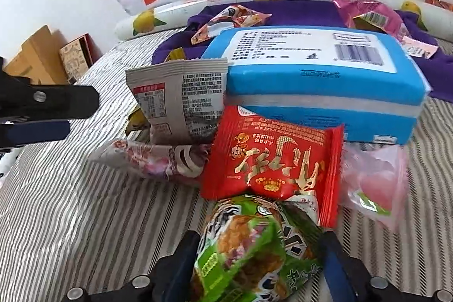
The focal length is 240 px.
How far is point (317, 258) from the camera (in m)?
0.107
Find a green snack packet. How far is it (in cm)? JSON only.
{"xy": [258, 247], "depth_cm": 8.3}
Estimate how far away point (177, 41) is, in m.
0.246
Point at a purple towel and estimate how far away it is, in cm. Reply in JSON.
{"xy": [449, 76], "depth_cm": 17.3}
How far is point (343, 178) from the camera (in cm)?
12.3
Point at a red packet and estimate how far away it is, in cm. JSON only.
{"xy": [269, 158], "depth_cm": 11.4}
